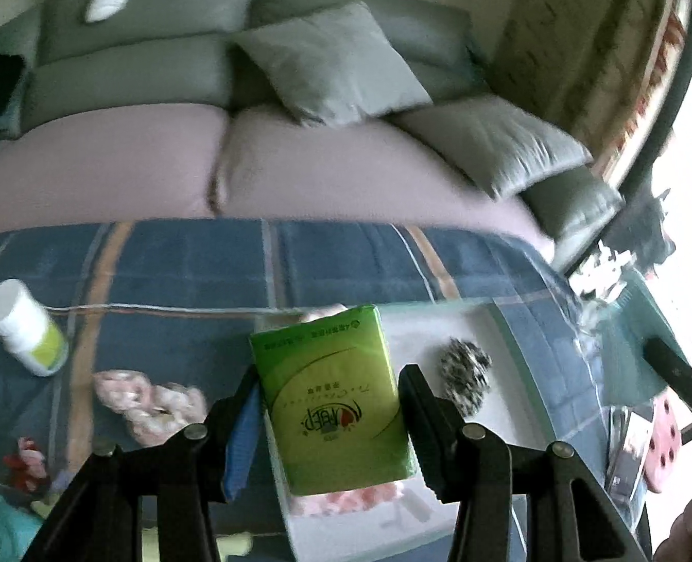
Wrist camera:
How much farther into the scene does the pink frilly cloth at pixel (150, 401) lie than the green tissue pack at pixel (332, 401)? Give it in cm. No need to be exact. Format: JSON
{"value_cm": 11}
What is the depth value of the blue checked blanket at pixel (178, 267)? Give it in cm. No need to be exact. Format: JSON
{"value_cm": 32}
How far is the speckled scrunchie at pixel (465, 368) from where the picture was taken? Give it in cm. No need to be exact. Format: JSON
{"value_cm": 29}
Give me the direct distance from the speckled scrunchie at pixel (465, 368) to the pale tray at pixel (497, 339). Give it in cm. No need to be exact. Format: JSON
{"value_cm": 10}
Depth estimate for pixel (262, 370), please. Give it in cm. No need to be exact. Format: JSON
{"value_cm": 10}
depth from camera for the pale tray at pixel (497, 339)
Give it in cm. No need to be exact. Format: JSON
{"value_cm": 36}
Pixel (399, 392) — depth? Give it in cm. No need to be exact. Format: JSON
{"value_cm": 10}
